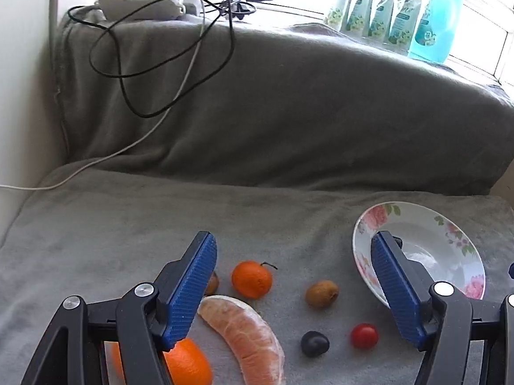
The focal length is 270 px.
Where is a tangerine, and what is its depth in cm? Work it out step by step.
Pixel: (252, 278)
Opposite edges: (230, 275), (272, 284)
Span in the image = sqrt((272 - 230)^2 + (284 - 275)^2) = 43 px
True span ≈ 3.7 cm
Distance = focal length * true span / span in the image = 270 * 3.7 / 43 = 23.2 cm
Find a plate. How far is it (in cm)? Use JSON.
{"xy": [453, 237], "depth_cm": 30.7}
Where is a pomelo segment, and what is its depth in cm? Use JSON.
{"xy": [246, 347], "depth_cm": 17.6}
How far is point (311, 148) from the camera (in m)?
0.376
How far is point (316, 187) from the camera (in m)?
0.405
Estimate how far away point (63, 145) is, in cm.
30.9
